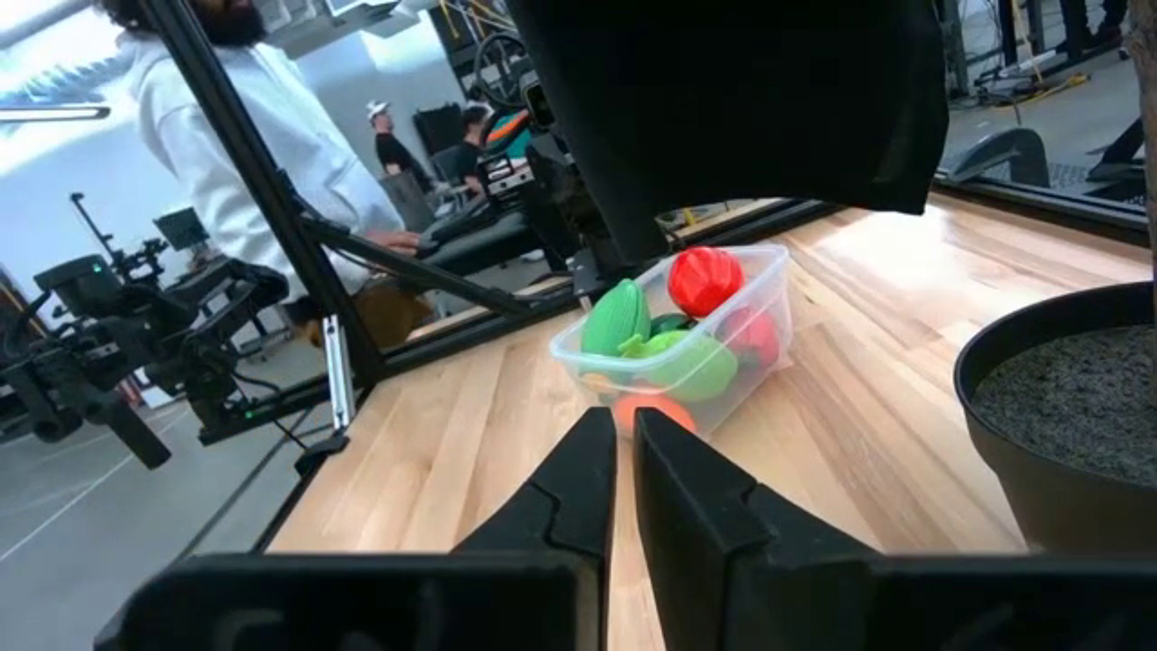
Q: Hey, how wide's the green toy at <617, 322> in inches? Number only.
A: 2.3
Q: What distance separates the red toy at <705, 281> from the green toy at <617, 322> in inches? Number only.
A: 3.1
